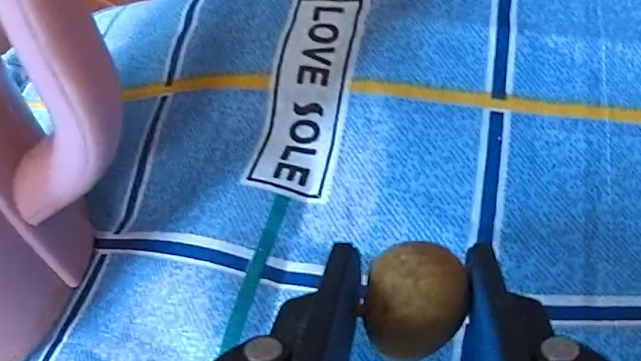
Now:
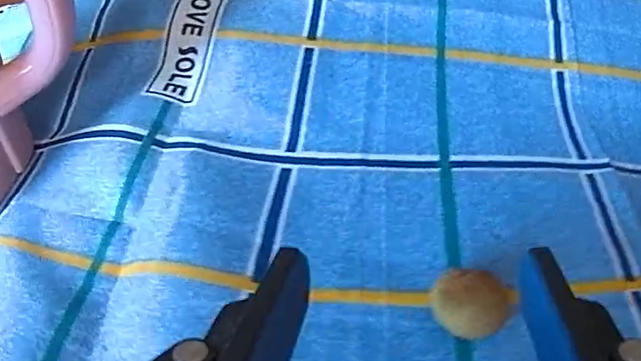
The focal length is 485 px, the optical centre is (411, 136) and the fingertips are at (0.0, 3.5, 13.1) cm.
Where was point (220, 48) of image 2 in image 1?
[358, 110]
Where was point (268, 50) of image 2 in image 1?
[435, 116]
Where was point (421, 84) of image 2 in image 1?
out of view
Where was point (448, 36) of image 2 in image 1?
out of view
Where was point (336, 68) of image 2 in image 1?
[538, 147]
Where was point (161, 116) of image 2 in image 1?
[274, 225]
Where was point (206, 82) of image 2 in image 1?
[340, 166]
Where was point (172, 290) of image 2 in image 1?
out of view
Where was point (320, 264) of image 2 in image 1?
out of view
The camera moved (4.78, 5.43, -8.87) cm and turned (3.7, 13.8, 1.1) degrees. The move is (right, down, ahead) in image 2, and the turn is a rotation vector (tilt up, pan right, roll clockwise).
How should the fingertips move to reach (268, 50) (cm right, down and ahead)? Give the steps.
Match in image 1: (435, 116)
Lens distortion: small
Corrected for the turn = (435, 116) rotated by (-3.7, -13.8, -1.1) degrees = (317, 148)
Disparity in y = 148 - 50 = 98 px
Pixels from centre = 148 - 136 = 12 px
Depth = (focal length * move down - pixels from centre * move ahead) / disparity = (485 * 5.43 - 12 * (-8.87)) / 98 = (2633.55 - (-106.44)) / 98 = 2739.99 / 98 = 28.0 cm
Right of the camera: about -8.6 cm
Down from the camera: about -5.2 cm
Offset = (right, down, depth) - fingertips = (-8.6, -5.2, 28.0) - (0.0, 3.5, 13.1) = (-8.6, -8.7, 14.9) cm
Is that point where the fingertips would close? no
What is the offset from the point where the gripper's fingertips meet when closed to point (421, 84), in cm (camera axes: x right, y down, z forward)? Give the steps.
Match in image 1: out of view, so can't triangulate
Depth: about 27.7 cm
Right of the camera = (x - centre x) * depth / focal length = (421 - 411) * 27.7 / 485 = 0.6 cm
Down from the camera = (y - centre y) * depth / focal length = (84 - 136) * 27.7 / 485 = -3.0 cm
Offset = (right, down, depth) - fingertips = (0.6, -3.0, 27.7) - (0.0, 3.5, 13.1) = (0.6, -6.5, 14.6) cm
Is that point where the fingertips would close? no
